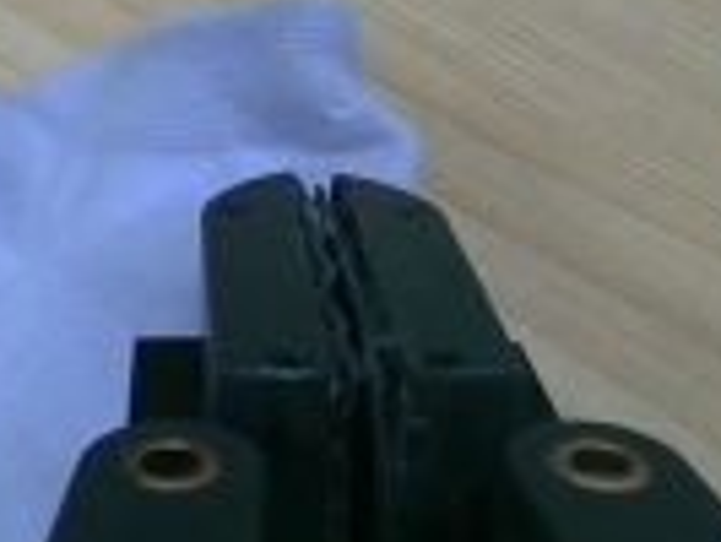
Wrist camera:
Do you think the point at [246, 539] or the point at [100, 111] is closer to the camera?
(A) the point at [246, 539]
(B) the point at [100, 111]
A
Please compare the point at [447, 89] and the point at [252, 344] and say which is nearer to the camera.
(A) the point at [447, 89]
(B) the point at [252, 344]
B
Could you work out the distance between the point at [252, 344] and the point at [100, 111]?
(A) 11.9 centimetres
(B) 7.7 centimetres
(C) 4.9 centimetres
B
